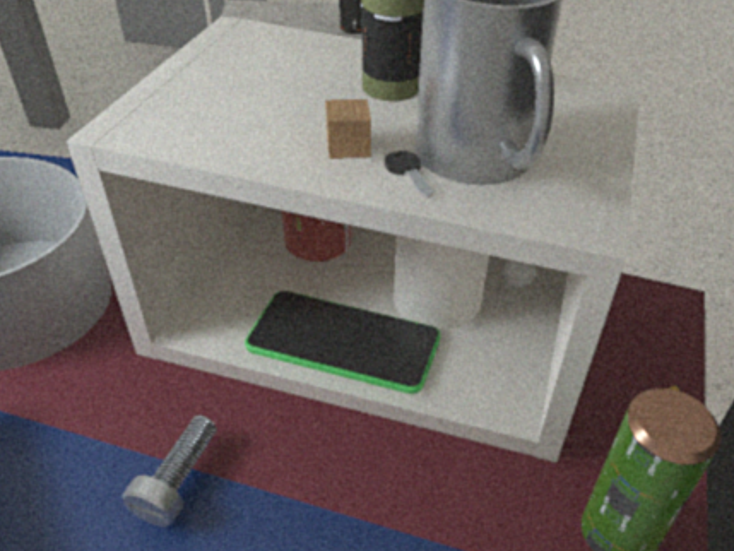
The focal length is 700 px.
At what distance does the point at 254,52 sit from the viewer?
0.57 m

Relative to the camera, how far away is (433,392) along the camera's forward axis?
0.55 metres

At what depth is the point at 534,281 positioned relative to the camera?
0.65 metres

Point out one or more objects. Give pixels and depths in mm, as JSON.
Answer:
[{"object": "phone", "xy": [344, 341], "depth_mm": 581}, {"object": "bottle", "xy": [392, 17], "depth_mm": 476}, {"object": "bolt", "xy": [173, 473], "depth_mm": 488}]

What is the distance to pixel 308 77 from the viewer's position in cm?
54.2

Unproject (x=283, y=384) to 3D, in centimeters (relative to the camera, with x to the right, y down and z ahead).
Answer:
(-6.7, 8.8, 56.9)

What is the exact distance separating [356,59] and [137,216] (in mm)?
208

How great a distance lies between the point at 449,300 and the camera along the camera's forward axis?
1.900 ft

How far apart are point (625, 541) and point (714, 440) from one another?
102 mm

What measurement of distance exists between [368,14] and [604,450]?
0.37m

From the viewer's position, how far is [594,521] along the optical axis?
45.3 cm

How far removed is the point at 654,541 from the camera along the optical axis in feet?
1.43

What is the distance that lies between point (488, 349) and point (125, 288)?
0.958 ft

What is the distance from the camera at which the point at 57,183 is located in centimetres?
65.3

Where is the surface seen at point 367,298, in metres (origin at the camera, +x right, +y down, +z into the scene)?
(0.001, 0.021, 0.631)
